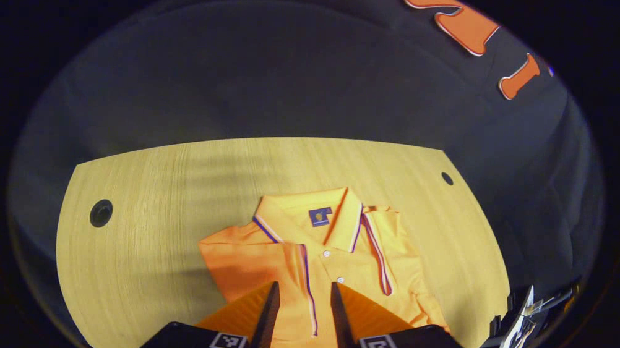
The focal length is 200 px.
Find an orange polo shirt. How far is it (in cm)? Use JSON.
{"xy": [318, 239], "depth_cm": 29.1}
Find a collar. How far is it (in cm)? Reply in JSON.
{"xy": [279, 227], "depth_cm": 28.1}
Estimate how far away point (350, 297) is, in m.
0.12
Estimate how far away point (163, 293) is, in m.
0.19
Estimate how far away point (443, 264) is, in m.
0.32
